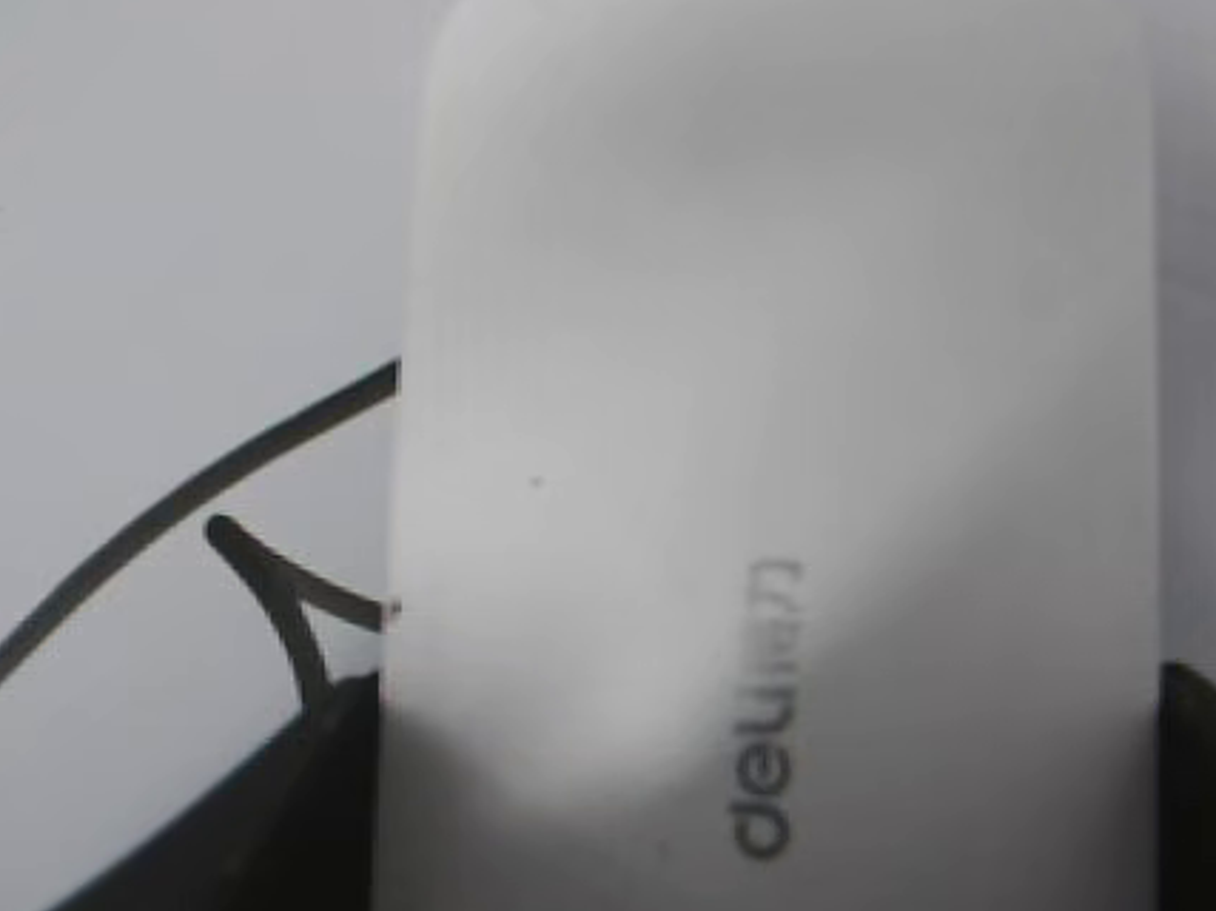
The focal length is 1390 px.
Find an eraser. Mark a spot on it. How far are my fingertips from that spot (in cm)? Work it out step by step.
Where the fingertips would meet: pixel (759, 762), depth ≈ 12.1 cm
Eraser: pixel (767, 553), depth ≈ 10.4 cm
Ahead = object depth - fingertip depth = 10.4 - 12.1 = -1.7 cm
Right of the fingertips ≈ 0.1 cm
Down from the fingertips ≈ -1.9 cm
Distance = √(ahead² + right² + down²) = √((-1.7)² + 0.1² + (-1.9)²) = 2.6 cm
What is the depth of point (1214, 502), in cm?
15.9
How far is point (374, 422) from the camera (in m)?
0.16
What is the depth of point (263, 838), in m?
0.09
